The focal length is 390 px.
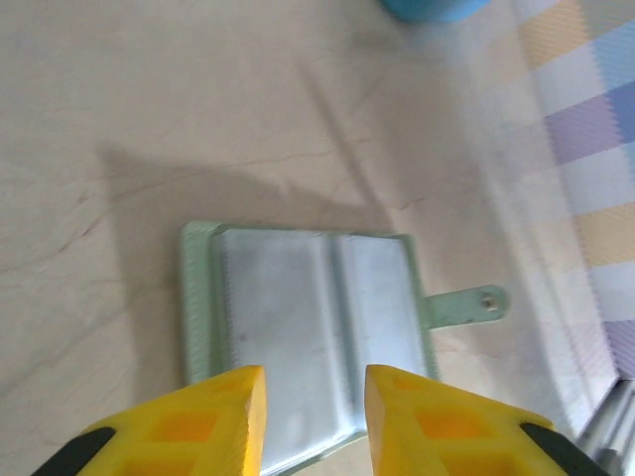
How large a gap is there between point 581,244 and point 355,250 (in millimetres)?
606

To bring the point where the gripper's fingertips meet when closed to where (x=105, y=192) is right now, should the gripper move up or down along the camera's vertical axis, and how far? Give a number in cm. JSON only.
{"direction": "up", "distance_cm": 5.2}

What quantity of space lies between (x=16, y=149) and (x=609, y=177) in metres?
0.753

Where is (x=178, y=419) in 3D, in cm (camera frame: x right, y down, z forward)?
(-2.4, 3.3, 7.0)

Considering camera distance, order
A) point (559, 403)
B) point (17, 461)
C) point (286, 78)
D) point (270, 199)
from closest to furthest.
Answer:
point (17, 461) → point (270, 199) → point (286, 78) → point (559, 403)

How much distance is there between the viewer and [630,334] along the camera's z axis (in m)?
0.599

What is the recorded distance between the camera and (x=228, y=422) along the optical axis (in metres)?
0.065

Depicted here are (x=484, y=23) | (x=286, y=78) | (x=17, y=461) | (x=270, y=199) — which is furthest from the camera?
(x=484, y=23)

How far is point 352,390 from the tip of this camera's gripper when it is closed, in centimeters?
10.3

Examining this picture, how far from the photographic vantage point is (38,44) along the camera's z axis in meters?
0.135

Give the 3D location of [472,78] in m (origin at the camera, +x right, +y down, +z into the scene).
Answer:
(0.178, -0.178, 0.428)

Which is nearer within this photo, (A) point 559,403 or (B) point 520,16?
(A) point 559,403

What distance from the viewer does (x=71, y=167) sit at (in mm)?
134

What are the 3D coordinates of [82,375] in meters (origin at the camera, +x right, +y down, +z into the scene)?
(-0.072, 0.043, 0.122)

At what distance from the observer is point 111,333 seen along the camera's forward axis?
0.427 feet

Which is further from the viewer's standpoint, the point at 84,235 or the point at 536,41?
the point at 536,41

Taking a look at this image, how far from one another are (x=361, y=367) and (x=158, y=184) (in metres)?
0.127

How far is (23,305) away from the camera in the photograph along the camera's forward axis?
4.55 inches

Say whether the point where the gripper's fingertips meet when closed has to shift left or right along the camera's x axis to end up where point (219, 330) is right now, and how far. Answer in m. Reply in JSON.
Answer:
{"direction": "left", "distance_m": 0.036}

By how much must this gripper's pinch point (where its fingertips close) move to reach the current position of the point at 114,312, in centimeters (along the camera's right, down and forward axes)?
(-6.8, -1.0, 3.9)

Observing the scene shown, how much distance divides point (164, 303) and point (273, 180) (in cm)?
8.1

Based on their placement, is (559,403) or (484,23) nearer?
(559,403)

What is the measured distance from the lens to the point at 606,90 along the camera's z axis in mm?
613

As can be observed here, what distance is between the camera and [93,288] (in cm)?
12.9

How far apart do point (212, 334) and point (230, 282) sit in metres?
0.021

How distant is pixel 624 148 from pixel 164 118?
0.706m

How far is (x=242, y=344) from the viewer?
0.499ft
